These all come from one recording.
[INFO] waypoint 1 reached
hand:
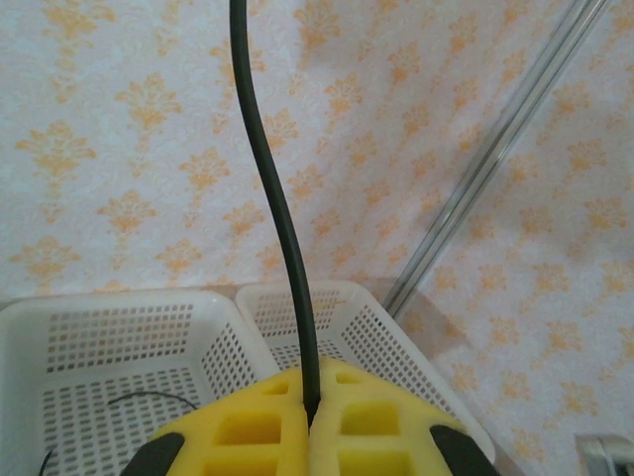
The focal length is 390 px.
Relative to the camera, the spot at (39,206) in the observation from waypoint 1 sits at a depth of thirty-seven centimetres.
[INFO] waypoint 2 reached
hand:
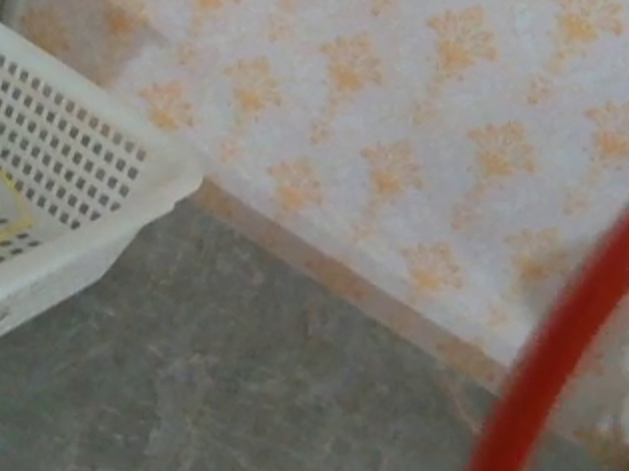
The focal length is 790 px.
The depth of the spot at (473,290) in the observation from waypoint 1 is seventy-three centimetres.
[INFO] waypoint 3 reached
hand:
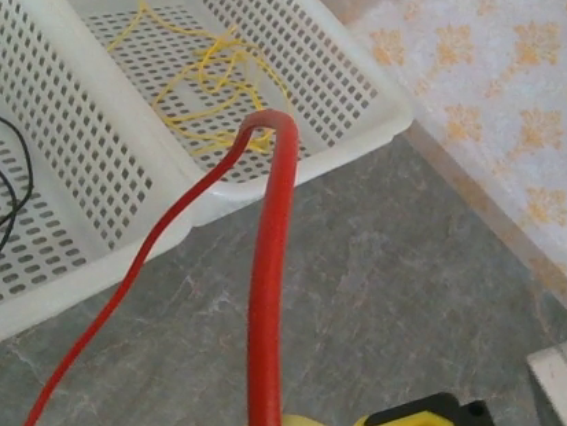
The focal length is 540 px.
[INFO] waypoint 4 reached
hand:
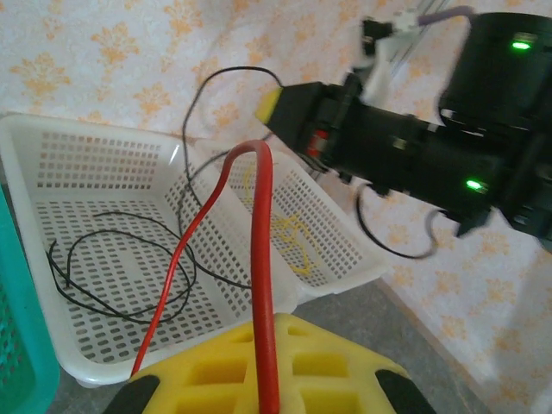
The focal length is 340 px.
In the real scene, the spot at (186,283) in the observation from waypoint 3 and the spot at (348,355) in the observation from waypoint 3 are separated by fifteen centimetres, point to point.
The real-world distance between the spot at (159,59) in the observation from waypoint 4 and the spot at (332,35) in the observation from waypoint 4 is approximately thirty-three centimetres.
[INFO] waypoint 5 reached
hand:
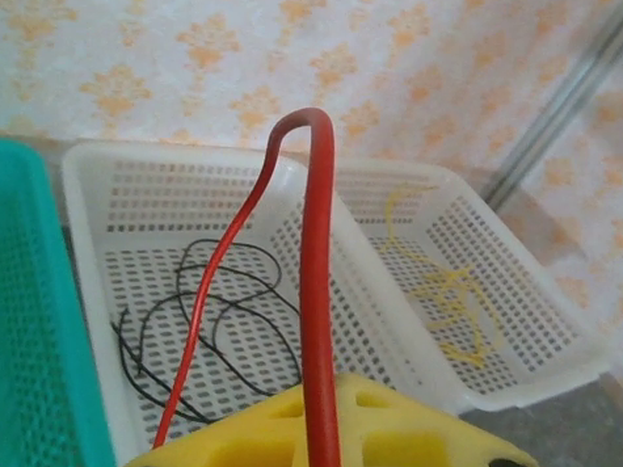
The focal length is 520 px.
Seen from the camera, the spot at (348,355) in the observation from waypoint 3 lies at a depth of forty-six centimetres.
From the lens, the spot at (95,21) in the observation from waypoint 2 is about seventy-four centimetres away.
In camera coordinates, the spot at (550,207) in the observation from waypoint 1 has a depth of sixty-three centimetres.
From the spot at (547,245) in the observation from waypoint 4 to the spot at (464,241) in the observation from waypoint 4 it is fifty-four centimetres.
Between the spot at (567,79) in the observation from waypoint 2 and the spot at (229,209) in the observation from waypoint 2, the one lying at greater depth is the spot at (229,209) in the observation from waypoint 2.
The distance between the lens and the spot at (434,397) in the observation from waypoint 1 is fifty-eight centimetres.
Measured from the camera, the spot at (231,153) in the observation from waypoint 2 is seventy-three centimetres away.
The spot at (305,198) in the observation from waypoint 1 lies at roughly fifty-five centimetres from the camera.
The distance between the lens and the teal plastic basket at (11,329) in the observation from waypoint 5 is forty-one centimetres.
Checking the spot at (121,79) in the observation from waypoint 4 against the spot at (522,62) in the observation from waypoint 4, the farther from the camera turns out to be the spot at (121,79) in the observation from waypoint 4.
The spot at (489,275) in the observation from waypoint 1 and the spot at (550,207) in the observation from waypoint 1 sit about fifteen centimetres from each other.
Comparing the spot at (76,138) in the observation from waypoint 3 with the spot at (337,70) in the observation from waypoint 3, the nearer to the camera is the spot at (76,138) in the observation from waypoint 3.
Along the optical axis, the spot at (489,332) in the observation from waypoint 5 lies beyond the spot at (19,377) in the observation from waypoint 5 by twenty-eight centimetres.
